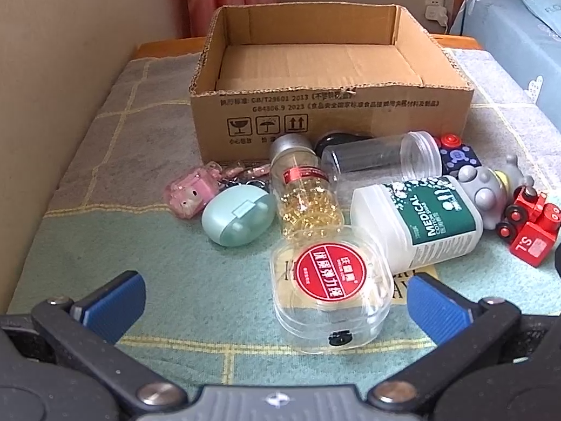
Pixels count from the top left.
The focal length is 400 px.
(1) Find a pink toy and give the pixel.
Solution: (x=190, y=193)
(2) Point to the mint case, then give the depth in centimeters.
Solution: (x=237, y=218), 29.8 cm
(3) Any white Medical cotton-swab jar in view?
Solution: yes
